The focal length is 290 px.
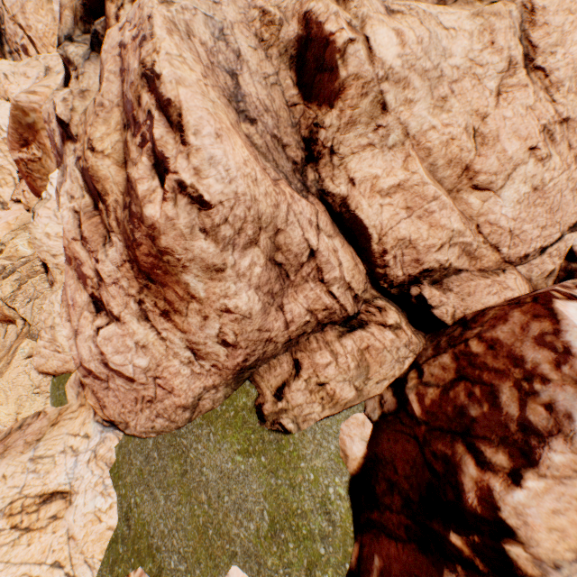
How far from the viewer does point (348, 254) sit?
4.99m

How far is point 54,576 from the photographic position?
5.81 metres

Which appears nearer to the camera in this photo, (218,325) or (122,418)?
(218,325)

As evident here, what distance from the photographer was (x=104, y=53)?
5.14m

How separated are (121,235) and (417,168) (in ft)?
16.0

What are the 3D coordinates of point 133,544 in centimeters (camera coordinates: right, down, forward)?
(-308, 509, 575)

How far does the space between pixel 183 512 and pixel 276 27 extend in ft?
27.4

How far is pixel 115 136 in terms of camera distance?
15.0 feet

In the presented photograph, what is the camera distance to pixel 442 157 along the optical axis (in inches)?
182

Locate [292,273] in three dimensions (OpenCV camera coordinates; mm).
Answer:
(68, -248, 4805)

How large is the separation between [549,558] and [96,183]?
7399mm

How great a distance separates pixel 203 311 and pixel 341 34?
14.3 ft

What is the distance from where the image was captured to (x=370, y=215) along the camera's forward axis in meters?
4.74

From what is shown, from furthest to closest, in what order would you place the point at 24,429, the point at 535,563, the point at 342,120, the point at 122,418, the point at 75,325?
the point at 24,429 > the point at 122,418 > the point at 75,325 > the point at 342,120 > the point at 535,563

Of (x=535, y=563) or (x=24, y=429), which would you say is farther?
(x=24, y=429)

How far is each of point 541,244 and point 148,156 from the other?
20.7 feet

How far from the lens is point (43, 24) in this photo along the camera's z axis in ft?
219

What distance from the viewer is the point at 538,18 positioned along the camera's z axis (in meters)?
4.27

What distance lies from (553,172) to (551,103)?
3.38 ft

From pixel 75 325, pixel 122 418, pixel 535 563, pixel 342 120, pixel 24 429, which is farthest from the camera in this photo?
pixel 24 429

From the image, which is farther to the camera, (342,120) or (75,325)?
(75,325)

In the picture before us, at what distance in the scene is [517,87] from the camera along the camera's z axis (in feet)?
14.5

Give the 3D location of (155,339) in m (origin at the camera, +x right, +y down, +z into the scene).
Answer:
(-2.36, 0.90, 5.12)
